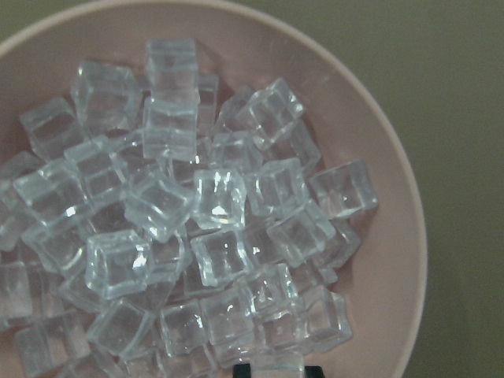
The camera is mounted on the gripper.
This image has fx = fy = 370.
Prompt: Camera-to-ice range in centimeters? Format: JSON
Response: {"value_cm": 18.4}

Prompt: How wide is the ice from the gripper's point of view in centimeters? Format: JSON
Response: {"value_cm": 2.5}

